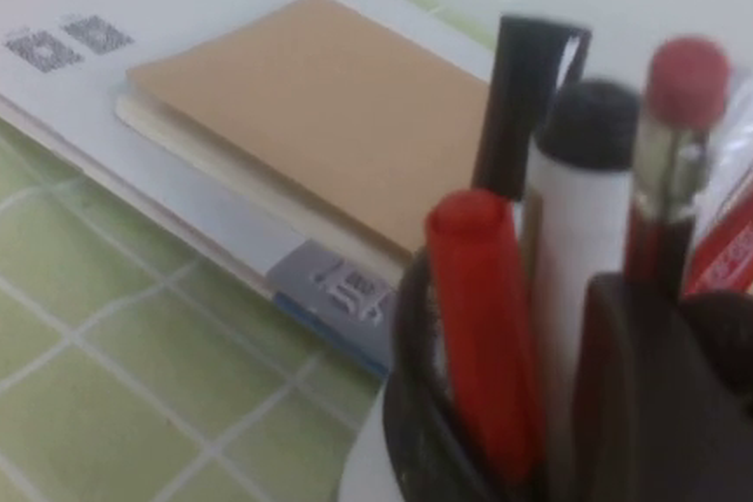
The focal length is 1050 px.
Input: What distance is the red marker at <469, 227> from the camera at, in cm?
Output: roughly 14.6 cm
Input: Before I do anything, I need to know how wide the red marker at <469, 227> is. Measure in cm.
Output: roughly 1.2 cm
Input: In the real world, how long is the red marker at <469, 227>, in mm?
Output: roughly 40 mm
